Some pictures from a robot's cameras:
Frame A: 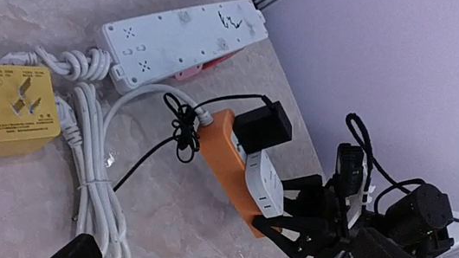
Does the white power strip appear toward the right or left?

left

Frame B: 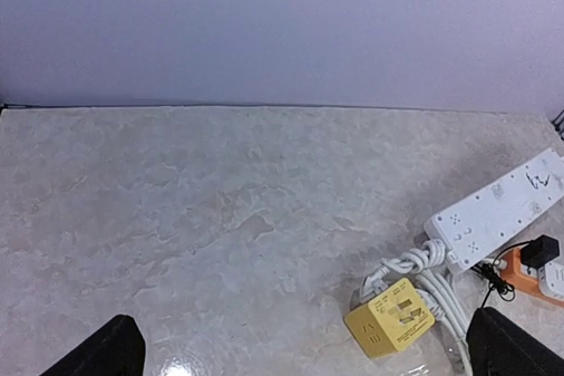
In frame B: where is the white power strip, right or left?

right

